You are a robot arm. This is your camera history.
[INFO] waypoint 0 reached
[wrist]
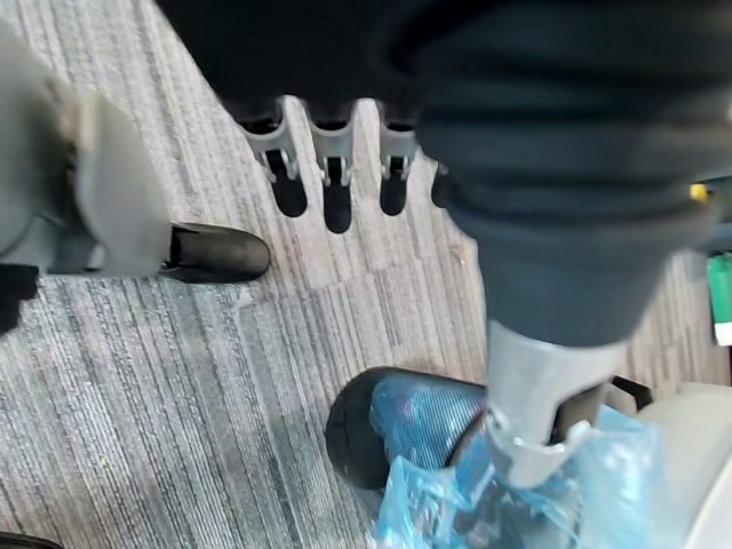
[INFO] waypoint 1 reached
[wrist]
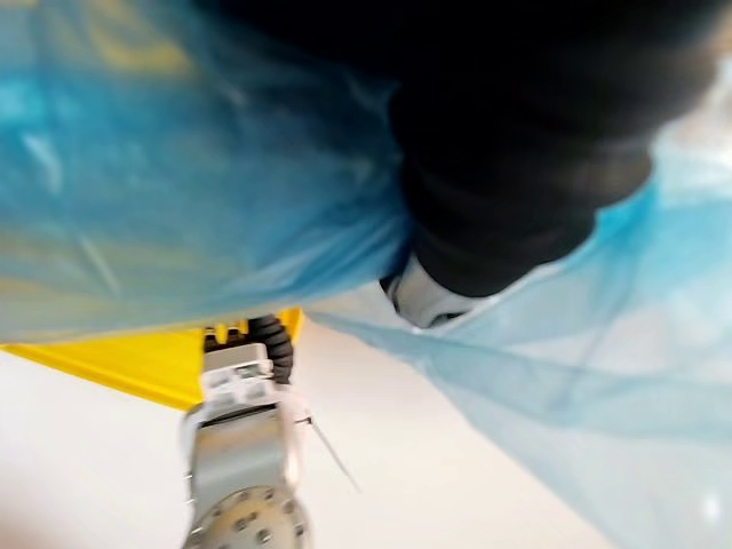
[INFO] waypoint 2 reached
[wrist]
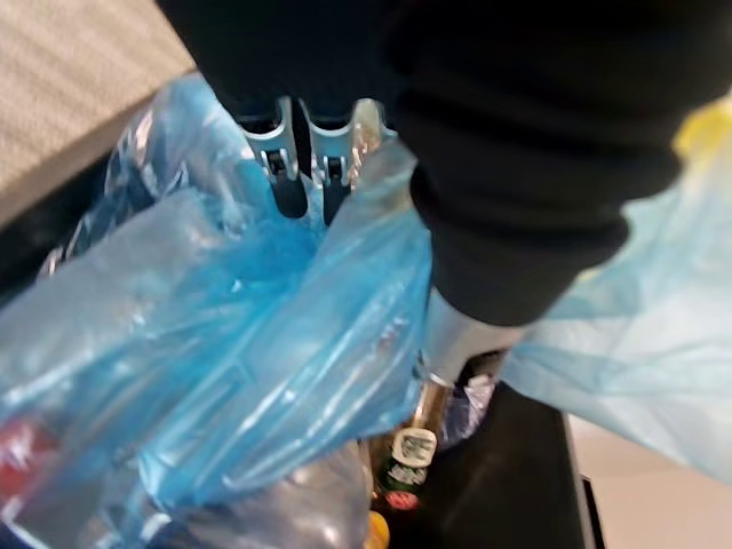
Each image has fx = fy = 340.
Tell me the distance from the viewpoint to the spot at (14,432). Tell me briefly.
About 12.3 centimeters from the camera.
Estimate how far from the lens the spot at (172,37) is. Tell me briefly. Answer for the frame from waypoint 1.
Looks like 6.7 centimeters.
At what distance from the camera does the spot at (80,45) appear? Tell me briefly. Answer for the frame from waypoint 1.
That's 6.9 centimeters.
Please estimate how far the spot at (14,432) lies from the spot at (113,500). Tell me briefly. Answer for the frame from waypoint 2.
~4.5 centimeters
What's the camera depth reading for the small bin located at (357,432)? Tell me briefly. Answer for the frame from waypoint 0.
Looks like 44.1 centimeters.
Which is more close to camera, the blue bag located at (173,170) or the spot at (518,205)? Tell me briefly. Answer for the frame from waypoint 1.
The spot at (518,205) is nearer.
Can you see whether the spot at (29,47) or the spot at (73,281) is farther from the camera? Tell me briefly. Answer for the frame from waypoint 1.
I think the spot at (73,281).
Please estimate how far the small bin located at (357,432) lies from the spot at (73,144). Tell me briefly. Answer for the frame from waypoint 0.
I get 40.8 centimeters.
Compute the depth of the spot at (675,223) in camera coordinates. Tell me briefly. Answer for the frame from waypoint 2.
Maybe 15.0 centimeters.
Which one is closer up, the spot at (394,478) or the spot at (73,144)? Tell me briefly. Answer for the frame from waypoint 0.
the spot at (73,144)
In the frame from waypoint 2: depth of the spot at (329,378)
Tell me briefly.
Maybe 10.8 centimeters.
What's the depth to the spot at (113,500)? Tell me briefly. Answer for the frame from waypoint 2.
Depth: 12.3 centimeters.
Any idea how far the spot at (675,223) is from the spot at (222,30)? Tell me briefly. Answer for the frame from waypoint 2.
It comes to 18.2 centimeters.
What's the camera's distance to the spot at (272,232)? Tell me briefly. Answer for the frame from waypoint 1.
The depth is 8.9 centimeters.
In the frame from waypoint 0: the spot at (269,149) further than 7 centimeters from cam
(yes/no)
yes
